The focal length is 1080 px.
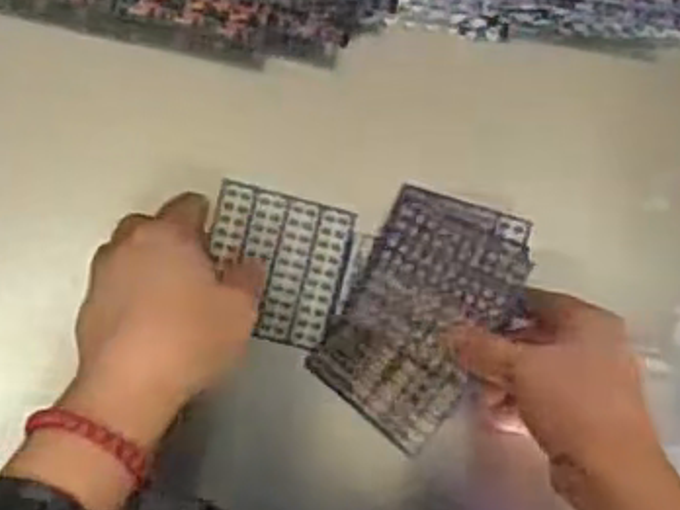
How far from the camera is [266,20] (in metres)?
0.53

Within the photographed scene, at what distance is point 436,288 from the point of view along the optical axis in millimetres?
540

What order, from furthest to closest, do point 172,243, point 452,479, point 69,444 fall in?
1. point 452,479
2. point 172,243
3. point 69,444

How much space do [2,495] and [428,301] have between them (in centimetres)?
22.9

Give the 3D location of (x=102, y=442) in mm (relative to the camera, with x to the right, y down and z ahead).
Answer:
(-87, 69, 403)

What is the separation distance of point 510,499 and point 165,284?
0.30 m

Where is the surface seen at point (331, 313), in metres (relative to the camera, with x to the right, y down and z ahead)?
(-0.004, 0.030, 0.563)

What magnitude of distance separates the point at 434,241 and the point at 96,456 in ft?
0.69

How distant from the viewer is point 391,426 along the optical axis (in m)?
0.54

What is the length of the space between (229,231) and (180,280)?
11.2cm

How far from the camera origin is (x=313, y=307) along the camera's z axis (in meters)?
0.56

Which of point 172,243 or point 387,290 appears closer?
point 172,243

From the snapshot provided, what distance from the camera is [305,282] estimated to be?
56.2cm

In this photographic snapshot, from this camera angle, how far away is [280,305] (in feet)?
1.84

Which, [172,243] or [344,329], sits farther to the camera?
[344,329]

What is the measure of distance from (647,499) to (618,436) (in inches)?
1.15

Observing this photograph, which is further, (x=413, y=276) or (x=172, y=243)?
(x=413, y=276)

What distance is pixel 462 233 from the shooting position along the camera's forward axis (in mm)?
541

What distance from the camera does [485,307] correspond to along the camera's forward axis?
0.53 meters

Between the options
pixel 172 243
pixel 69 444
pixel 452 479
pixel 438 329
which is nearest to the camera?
pixel 69 444

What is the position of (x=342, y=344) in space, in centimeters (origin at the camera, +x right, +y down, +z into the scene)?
(0.2, 4.6, 56.2)

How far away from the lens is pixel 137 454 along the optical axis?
1.345 feet

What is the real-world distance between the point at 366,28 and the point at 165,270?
7.87 inches
